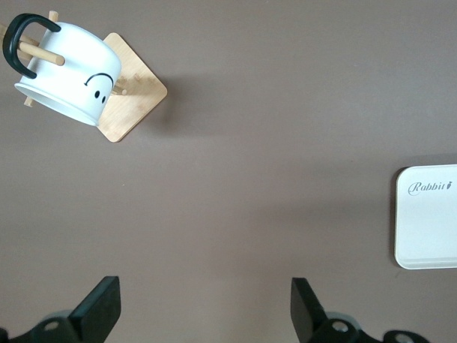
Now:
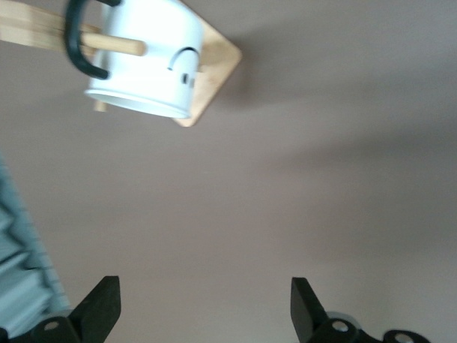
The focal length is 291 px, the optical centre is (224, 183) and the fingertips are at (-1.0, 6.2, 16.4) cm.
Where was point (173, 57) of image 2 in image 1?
[90, 77]
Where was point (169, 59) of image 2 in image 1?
[87, 78]
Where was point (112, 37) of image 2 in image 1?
[43, 49]
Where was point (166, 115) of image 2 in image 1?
[83, 121]
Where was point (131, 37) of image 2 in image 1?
[58, 53]
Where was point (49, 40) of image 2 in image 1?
out of view
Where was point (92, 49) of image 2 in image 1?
[27, 55]
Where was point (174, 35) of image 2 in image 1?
[94, 61]
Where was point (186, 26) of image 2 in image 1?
[104, 58]
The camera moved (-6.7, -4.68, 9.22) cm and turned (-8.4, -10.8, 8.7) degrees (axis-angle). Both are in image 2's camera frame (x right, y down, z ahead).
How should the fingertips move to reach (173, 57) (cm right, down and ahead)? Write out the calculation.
Match in image 1: (90, 77)
Lens distortion: small
Corrected for the turn = (90, 77) rotated by (8.4, 10.8, -8.7) degrees = (129, 53)
Disparity in x = 129 - 173 = -44 px
Pixels from centre = 129 - 224 = -95 px
Depth = (focal length · move right - pixels from centre · move ahead) / disparity = (291 · (-6.7) - (-95) · 9.22) / (-44) = (-1949.7 - (-875.9)) / (-44) = -1073.8 / (-44) = 24.4 cm
Right of the camera = (x - centre x) · depth / focal length = (173 - 224) · 24.4 / 291 = -4.3 cm
Down from the camera = (y - centre y) · depth / focal length = (57 - 183) · 24.4 / 291 = -10.6 cm
Offset = (right, down, depth) - fingertips = (-4.3, -10.6, 24.4) - (-1.0, 6.2, 16.4) = (-3.3, -16.8, 8.0) cm
Would closing now pinch that exact spot? no
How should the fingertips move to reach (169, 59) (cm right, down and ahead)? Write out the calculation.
Match in image 1: (87, 78)
Lens distortion: small
Corrected for the turn = (87, 78) rotated by (8.4, 10.8, -8.7) degrees = (126, 55)
Disparity in x = 126 - 169 = -43 px
Pixels from centre = 126 - 224 = -98 px
Depth = (focal length · move right - pixels from centre · move ahead) / disparity = (291 · (-6.7) - (-98) · 9.22) / (-43) = (-1949.7 - (-903.56)) / (-43) = -1046.14 / (-43) = 24.3 cm
Right of the camera = (x - centre x) · depth / focal length = (169 - 224) · 24.3 / 291 = -4.6 cm
Down from the camera = (y - centre y) · depth / focal length = (59 - 183) · 24.3 / 291 = -10.4 cm
Offset = (right, down, depth) - fingertips = (-4.6, -10.4, 24.3) - (-1.0, 6.2, 16.4) = (-3.6, -16.6, 7.9) cm
Would closing now pinch that exact spot? no
